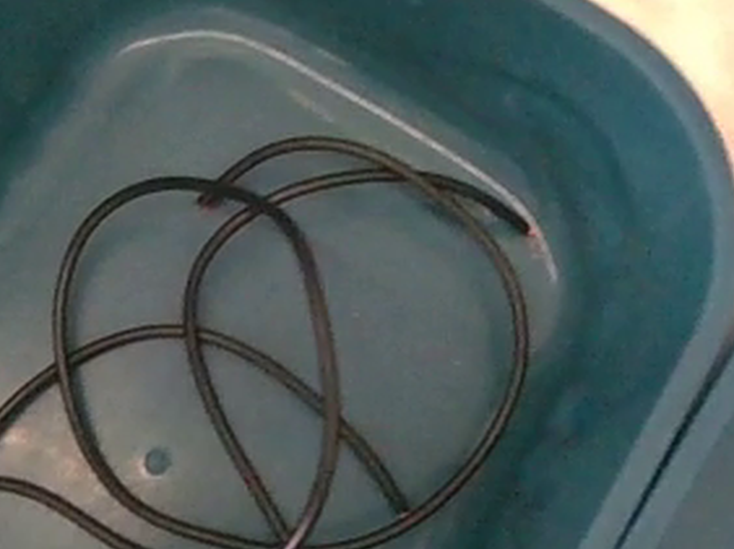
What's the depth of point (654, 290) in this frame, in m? approximately 0.221 meters
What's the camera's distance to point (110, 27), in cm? approximately 24.7 centimeters
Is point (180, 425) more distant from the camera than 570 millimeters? no
